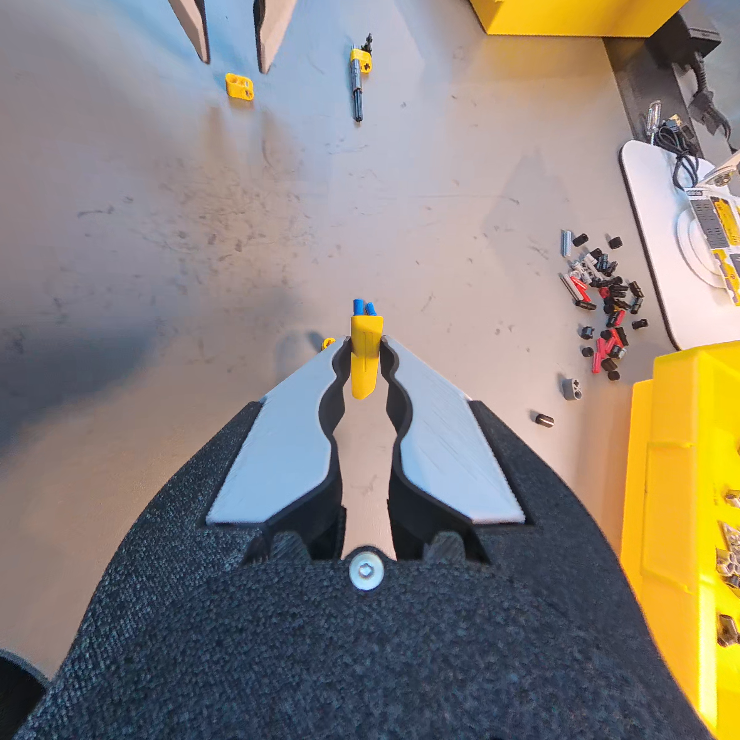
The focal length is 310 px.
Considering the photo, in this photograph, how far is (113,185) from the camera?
16.0 centimetres

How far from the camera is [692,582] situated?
0.510ft

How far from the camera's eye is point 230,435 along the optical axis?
0.271 ft

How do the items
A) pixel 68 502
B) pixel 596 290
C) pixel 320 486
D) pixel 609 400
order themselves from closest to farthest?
pixel 320 486
pixel 68 502
pixel 609 400
pixel 596 290

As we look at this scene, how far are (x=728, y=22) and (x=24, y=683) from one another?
0.978 metres

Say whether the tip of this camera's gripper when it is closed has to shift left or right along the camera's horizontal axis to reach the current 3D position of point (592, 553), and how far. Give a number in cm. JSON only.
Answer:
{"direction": "right", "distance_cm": 4.2}

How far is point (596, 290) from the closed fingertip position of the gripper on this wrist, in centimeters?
21.8

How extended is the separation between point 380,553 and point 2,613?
14.5 cm

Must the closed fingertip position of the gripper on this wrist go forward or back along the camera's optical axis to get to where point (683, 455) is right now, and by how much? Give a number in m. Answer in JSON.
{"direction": "forward", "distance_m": 0.026}

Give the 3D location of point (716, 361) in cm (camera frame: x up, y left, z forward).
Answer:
(0.5, -21.7, 19.5)

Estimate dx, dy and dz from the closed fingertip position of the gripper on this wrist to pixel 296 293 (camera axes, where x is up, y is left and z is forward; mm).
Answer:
(29, 42, 25)

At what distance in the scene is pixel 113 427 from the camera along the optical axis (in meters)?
0.139

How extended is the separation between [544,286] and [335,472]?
9.20 inches

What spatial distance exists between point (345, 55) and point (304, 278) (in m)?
0.180

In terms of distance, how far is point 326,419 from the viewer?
0.310 feet

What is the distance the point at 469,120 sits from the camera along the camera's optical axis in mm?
250

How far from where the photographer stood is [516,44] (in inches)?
11.39

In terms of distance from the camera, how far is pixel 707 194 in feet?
1.026

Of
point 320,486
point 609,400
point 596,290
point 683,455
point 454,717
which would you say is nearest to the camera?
point 454,717

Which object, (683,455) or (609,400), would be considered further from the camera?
(609,400)

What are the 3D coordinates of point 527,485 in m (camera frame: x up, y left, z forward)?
(-0.026, -0.036, 0.070)

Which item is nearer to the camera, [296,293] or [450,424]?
[450,424]

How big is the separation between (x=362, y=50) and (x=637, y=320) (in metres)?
0.299

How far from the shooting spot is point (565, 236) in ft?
0.828

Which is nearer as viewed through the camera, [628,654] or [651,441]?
[628,654]

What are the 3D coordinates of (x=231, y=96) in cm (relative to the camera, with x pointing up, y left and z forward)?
(16.6, 8.4, 18.9)

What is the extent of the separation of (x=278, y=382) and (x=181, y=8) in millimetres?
183
